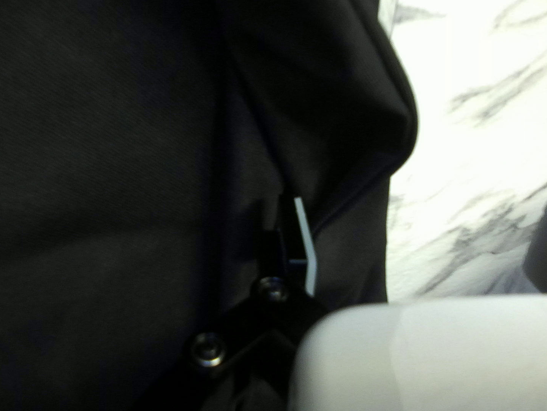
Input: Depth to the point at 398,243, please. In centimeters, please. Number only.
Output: 22.6
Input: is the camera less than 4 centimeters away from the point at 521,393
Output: No
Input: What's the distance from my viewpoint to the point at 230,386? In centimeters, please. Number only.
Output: 9.3
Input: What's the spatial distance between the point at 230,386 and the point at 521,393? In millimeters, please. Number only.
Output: 57
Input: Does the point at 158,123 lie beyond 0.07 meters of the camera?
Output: Yes
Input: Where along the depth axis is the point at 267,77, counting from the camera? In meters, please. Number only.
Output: 0.134
